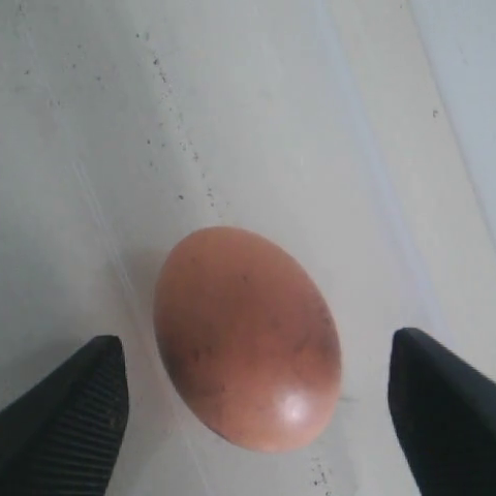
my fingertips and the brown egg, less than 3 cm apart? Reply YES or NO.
YES

